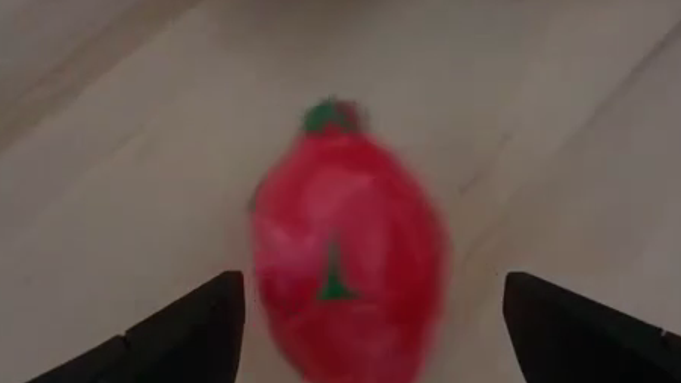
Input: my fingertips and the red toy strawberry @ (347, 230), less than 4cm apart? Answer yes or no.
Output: Yes.
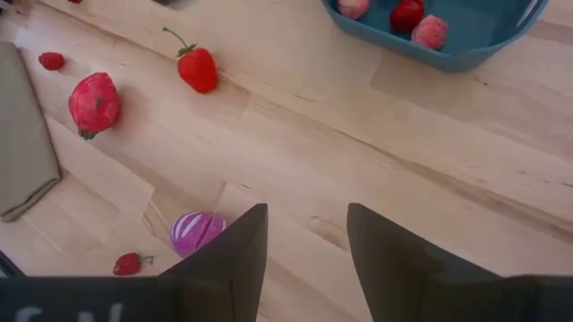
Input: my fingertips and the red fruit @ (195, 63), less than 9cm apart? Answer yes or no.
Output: No.
